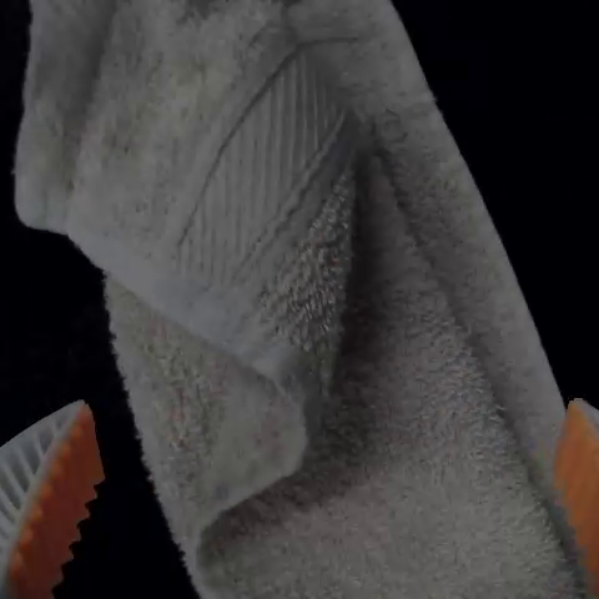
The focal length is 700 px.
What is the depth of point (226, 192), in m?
0.135
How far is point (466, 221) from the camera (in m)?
0.165
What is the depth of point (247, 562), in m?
0.152
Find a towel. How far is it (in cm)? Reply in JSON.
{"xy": [346, 399], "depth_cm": 15.5}
